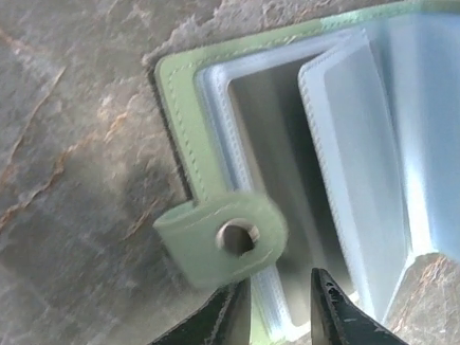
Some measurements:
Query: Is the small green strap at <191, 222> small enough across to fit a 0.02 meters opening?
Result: Nope
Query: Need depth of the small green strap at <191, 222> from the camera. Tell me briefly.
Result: The small green strap at <191, 222> is at a depth of 12 centimeters.
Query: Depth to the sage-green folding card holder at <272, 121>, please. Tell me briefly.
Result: Looking through the camera, the sage-green folding card holder at <272, 121> is about 14 centimeters away.
